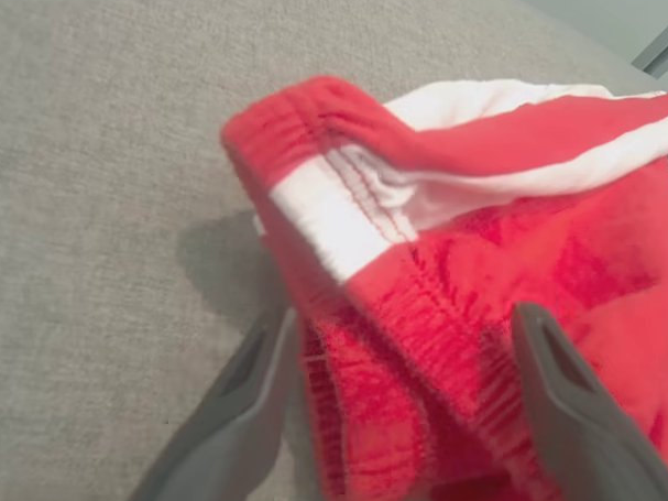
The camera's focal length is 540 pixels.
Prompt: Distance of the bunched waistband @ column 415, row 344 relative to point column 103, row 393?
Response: 6.3 cm

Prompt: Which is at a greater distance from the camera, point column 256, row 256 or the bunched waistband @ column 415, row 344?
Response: point column 256, row 256

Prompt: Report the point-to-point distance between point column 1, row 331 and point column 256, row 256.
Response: 5.6 cm

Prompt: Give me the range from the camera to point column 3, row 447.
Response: 10.3 cm

